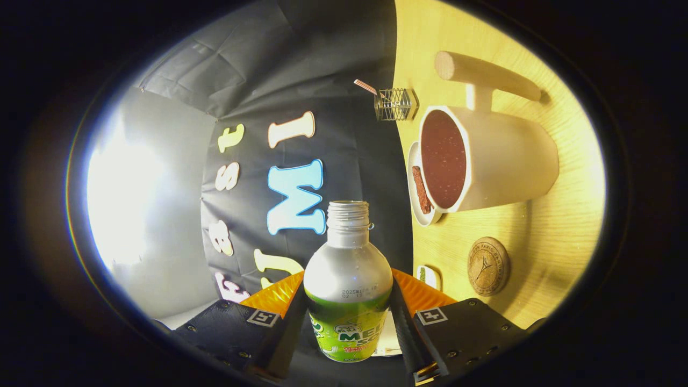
Query: Find the depth of the spot at (x=296, y=95). Report lengths in cm.
Result: 78.1 centimeters.
Query: Distance of the small white saucer at (x=416, y=201) from the lens? Report lengths in cm.
Result: 40.5 centimeters.
Query: If I'm looking through this camera, how far away is the spot at (x=324, y=234)? Report lengths in cm.
Result: 67.2 centimeters.
Query: what depth is the round cork coaster at (x=488, y=265) at
Report lengths in cm.
Result: 14.0 centimeters.
Query: Less than 7.5 centimeters between the lens and the bottle at (x=347, y=263)?
Result: No.
Query: Which of the spot at (x=455, y=181) and the spot at (x=229, y=161) is the camera farther from?
Result: The spot at (x=229, y=161).
Query: Could you estimate how far the spot at (x=461, y=265) is from the camera? Report lengths in cm.
Result: 21.2 centimeters.
Query: Distance of the spot at (x=248, y=120) from the lens? Report lengths in cm.
Result: 86.7 centimeters.
